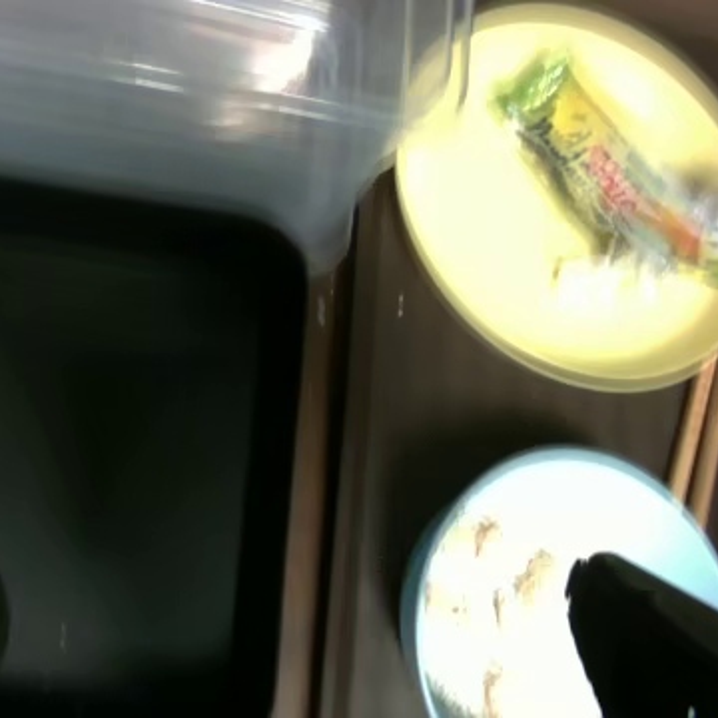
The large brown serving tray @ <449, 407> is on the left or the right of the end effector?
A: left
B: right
B
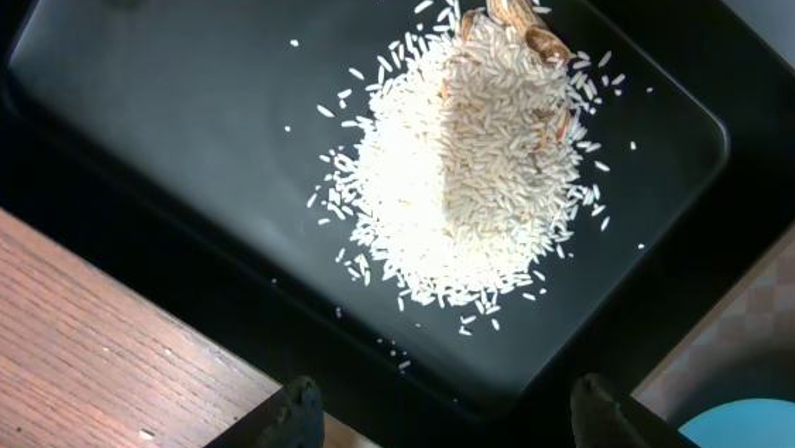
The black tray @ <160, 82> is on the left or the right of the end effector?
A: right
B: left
B
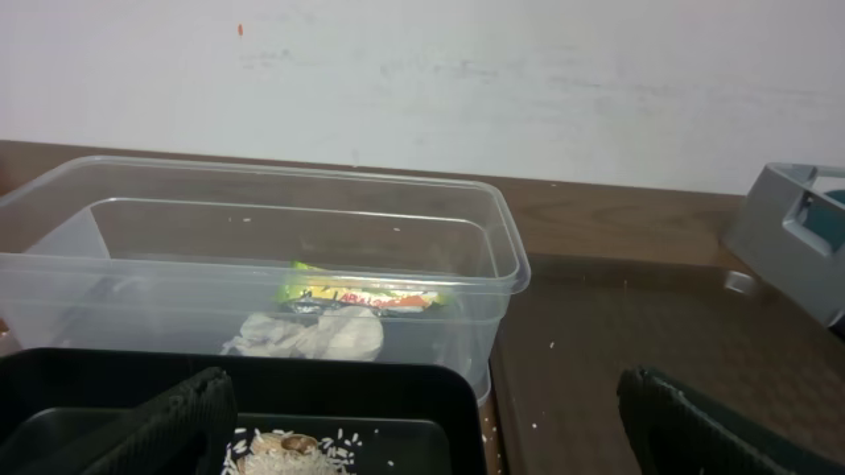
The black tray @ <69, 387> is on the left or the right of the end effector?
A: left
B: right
A
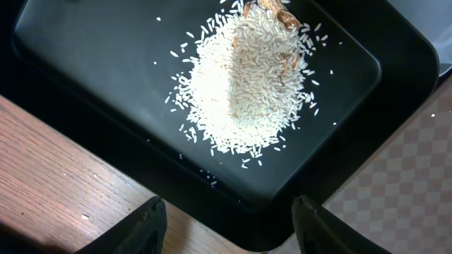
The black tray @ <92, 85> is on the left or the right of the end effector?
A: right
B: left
B
